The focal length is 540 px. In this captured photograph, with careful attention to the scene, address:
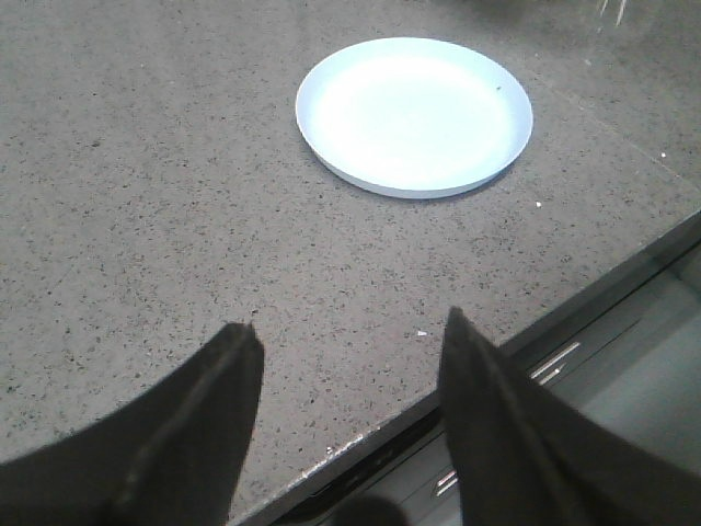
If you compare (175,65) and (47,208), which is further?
(175,65)

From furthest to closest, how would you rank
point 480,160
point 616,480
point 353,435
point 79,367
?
point 480,160 > point 79,367 > point 353,435 > point 616,480

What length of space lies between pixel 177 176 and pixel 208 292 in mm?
107

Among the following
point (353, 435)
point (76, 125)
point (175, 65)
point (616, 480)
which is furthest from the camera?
point (175, 65)

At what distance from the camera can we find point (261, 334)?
321 mm

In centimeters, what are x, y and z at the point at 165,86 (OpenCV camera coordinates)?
(-16.1, -13.2, 46.8)

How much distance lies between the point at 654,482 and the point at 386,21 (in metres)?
0.529

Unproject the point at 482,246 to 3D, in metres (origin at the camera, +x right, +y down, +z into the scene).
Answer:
(0.089, 0.005, 0.363)

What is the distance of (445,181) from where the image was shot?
1.290 feet

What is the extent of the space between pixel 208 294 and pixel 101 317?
0.210ft

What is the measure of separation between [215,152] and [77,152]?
105mm

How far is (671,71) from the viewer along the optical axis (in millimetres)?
485

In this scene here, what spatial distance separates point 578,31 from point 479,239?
289 millimetres

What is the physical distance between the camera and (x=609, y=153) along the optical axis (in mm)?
418

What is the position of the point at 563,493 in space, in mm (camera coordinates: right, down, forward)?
(27, 33, 69)

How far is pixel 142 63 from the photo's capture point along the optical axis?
48.9 cm

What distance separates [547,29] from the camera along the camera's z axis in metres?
0.528

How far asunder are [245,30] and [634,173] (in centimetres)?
36.9

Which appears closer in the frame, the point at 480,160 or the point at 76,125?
the point at 480,160

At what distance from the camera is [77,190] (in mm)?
391

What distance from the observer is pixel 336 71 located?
0.462 metres

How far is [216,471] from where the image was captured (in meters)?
0.093
